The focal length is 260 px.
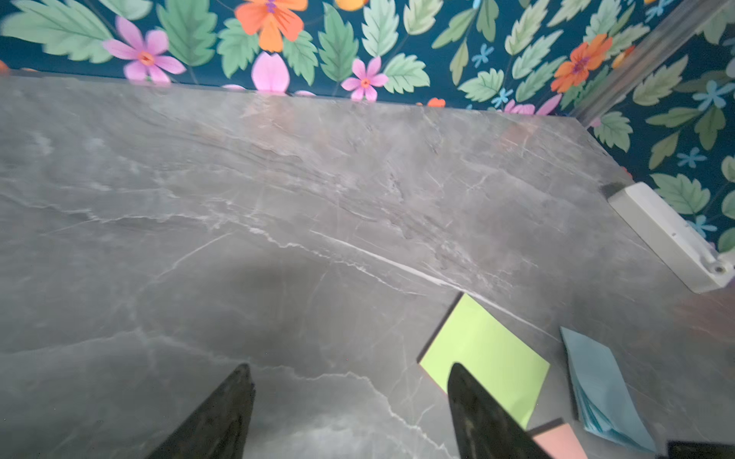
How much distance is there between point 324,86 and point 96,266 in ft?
0.957

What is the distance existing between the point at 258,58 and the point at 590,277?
439 mm

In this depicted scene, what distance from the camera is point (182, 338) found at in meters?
0.158

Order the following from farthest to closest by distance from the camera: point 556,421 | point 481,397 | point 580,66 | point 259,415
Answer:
point 580,66
point 556,421
point 259,415
point 481,397

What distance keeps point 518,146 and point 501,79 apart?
0.105 meters

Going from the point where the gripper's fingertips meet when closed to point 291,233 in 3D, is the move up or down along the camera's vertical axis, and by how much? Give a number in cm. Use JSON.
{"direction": "up", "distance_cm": 4.9}

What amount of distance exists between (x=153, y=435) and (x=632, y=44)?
734 millimetres

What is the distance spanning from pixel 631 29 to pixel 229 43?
0.584 metres

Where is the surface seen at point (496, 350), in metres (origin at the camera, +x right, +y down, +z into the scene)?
(0.114, 0.091, 0.208)

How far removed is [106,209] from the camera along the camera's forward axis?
18.5 centimetres

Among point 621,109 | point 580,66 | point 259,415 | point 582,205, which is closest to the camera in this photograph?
point 259,415

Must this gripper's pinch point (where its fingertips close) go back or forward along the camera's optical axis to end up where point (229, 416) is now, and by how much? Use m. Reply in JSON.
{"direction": "back", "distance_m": 0.026}

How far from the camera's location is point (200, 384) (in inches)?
5.84

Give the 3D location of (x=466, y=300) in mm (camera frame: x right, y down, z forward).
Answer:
(96, 57, 223)

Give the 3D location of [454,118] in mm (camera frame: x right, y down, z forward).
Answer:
(150, -159, 385)

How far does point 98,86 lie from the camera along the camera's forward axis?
24.3cm

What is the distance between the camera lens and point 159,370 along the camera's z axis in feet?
0.482

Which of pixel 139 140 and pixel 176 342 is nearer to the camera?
pixel 176 342

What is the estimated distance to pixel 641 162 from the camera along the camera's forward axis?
462mm

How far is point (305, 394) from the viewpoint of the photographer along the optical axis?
159mm

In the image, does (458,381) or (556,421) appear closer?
(458,381)

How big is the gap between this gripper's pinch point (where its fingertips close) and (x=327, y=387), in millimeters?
83

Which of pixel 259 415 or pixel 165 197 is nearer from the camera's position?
pixel 259 415

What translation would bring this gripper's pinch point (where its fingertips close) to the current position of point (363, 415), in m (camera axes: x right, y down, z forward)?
(0.005, 0.058, 0.067)

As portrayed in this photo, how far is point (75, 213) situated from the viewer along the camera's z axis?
0.178 m

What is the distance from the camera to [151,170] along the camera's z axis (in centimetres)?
21.0

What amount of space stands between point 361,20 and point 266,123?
0.521ft
